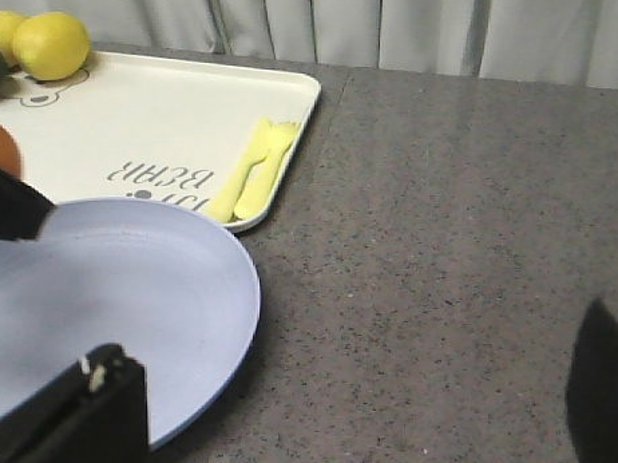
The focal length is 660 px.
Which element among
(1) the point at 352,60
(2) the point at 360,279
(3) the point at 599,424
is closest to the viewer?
(3) the point at 599,424

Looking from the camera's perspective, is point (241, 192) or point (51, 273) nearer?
point (51, 273)

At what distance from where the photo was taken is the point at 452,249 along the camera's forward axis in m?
0.490

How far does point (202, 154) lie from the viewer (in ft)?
1.925

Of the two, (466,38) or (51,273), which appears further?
(466,38)

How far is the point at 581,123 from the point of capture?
2.077 feet

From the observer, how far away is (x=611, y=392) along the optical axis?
98mm

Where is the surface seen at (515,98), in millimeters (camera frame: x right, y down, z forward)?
(215, -138, 672)

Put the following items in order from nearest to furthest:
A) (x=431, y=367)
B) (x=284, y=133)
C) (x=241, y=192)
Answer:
(x=431, y=367), (x=241, y=192), (x=284, y=133)

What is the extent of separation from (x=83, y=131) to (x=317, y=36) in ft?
0.902

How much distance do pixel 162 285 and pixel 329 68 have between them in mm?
369

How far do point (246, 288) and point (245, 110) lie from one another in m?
0.275

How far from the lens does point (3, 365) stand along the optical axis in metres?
0.411

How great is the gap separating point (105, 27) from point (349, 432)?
59.7 cm

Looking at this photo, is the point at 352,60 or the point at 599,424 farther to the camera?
the point at 352,60

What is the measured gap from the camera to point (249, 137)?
60.8 cm

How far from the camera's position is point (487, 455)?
1.175 feet

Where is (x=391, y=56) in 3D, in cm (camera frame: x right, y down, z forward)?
(9.1, -19.4, 72.2)

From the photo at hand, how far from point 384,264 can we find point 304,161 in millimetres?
148

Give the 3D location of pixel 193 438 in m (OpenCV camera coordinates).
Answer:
(-0.063, 0.113, 0.371)

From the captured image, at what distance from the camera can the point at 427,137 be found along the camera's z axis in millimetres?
614

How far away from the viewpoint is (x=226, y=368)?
0.378 m

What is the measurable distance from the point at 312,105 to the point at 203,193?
156 mm
